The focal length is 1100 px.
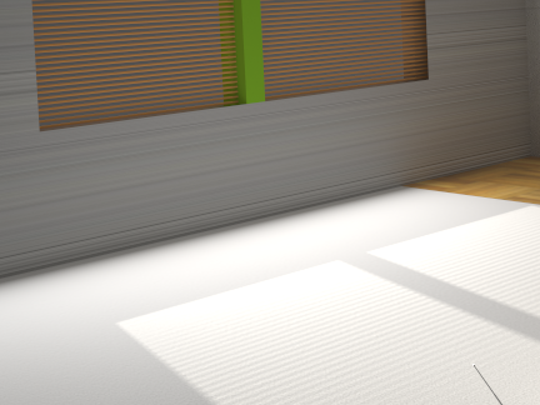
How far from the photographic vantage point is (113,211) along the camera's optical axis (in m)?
5.81

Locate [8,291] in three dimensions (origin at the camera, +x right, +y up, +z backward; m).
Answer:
(-1.16, -0.39, -5.21)

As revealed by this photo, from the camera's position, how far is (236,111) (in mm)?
6239

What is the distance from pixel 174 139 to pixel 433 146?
6.78 ft

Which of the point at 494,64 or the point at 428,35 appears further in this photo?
the point at 494,64

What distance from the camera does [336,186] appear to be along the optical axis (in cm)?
680

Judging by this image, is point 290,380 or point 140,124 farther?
point 140,124

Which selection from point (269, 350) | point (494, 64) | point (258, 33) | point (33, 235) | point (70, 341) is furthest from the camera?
point (494, 64)

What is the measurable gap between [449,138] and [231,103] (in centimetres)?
181

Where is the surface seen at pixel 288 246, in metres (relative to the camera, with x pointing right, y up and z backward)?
(0.10, -0.22, -5.70)

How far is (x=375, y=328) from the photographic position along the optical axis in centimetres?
429

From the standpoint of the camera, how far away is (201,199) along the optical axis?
20.2ft

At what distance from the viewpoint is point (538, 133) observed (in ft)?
26.0

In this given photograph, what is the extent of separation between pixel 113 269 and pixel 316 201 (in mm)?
1615

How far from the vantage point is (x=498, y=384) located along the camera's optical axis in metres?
3.62

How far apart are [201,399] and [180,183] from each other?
2.48 m

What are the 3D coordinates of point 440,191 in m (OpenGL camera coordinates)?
(1.06, 0.06, -6.88)

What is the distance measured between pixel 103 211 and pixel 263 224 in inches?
37.5

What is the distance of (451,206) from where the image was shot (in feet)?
21.0

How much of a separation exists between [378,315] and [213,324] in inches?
25.5

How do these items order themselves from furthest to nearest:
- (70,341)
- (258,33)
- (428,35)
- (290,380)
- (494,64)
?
(494,64), (428,35), (258,33), (70,341), (290,380)

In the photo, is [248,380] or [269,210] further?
[269,210]

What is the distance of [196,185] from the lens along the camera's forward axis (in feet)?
20.1
